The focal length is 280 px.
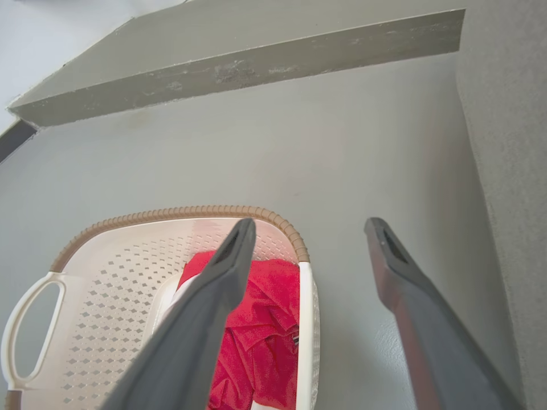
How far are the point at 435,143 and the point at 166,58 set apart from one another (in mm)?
521

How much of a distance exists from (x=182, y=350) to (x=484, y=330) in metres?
0.320

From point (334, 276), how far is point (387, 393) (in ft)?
0.425

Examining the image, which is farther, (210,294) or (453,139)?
(453,139)

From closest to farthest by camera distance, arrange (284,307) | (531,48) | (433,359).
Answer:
(433,359)
(531,48)
(284,307)

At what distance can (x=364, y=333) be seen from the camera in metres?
0.298

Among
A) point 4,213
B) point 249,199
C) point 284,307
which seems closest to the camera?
point 284,307

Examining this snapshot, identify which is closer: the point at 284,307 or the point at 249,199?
the point at 284,307

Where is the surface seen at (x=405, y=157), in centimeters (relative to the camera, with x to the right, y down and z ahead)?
(18.8, -6.8, 37.7)

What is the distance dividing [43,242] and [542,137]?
2.324 feet

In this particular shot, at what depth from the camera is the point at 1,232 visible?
1.971 feet

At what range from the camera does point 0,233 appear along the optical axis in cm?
60.0

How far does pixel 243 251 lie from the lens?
0.299 ft

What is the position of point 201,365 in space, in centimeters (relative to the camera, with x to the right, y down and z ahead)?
(-1.7, 3.7, 6.6)

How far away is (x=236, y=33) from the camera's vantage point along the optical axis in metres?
0.534

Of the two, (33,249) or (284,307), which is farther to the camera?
(33,249)

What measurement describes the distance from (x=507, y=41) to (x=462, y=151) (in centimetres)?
20.8

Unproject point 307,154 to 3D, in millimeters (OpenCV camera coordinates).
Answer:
(56, -81, 437)

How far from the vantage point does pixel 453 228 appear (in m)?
0.313

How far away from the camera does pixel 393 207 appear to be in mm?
351

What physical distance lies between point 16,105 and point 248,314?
77.7cm

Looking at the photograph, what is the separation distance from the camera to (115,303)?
34.9 centimetres

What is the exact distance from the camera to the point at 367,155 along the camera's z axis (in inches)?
15.71
